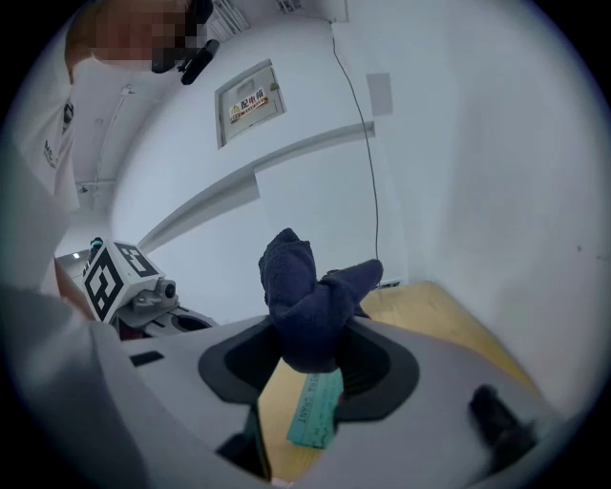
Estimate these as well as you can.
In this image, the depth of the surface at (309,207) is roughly 71 cm.
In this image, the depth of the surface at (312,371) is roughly 9 cm.
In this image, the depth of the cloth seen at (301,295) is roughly 9 cm.
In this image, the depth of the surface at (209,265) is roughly 106 cm.
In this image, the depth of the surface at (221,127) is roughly 69 cm.
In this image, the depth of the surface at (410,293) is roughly 48 cm.
